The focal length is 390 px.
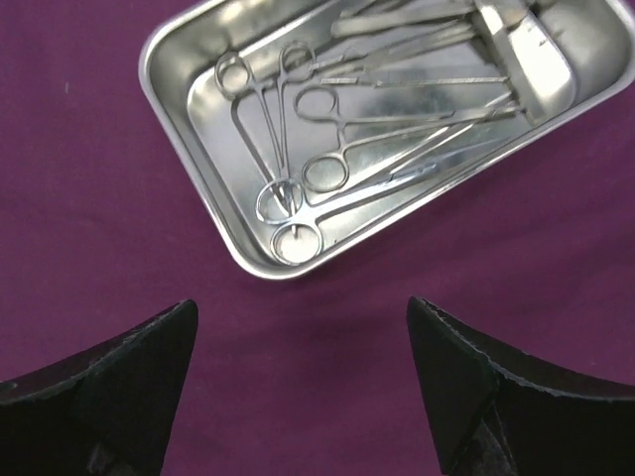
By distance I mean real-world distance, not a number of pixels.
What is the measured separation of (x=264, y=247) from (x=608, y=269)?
20.4cm

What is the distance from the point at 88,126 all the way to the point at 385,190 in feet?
0.652

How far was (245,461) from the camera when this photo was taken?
222 mm

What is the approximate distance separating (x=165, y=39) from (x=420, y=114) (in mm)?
155

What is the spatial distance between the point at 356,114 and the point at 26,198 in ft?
0.725

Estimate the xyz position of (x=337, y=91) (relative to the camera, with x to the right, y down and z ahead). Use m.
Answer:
(0.009, -0.096, 0.247)

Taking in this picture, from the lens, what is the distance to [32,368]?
236 millimetres

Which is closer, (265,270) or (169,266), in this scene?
(265,270)

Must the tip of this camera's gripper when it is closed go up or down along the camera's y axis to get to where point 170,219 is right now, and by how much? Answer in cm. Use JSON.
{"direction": "up", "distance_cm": 3.8}

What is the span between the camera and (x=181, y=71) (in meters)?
0.241

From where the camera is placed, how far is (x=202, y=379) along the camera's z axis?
23.0 centimetres

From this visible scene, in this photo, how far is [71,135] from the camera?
25.3cm

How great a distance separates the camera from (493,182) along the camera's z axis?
0.768 feet

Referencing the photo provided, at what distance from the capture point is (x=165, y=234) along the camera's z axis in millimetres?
241

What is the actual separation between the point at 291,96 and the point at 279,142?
31mm

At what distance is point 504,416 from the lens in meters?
0.074

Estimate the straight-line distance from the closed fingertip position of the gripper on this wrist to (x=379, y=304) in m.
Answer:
0.092

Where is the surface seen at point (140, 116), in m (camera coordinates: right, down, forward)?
(-0.121, -0.082, 0.252)

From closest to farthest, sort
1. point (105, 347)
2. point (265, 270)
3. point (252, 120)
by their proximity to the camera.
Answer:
1. point (105, 347)
2. point (265, 270)
3. point (252, 120)

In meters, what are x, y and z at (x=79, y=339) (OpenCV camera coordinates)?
(-0.151, 0.061, 0.236)

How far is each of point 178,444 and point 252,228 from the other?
0.443 ft

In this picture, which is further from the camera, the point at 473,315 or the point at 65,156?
the point at 65,156

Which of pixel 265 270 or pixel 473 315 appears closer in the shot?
pixel 265 270

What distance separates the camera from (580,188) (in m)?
0.231

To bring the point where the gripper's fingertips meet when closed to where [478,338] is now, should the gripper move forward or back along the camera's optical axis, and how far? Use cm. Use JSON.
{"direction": "back", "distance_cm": 4.7}

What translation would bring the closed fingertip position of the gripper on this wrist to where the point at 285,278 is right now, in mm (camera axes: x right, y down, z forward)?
(-12, -5, 55)

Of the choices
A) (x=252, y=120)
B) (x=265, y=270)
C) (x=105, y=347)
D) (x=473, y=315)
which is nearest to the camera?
(x=105, y=347)
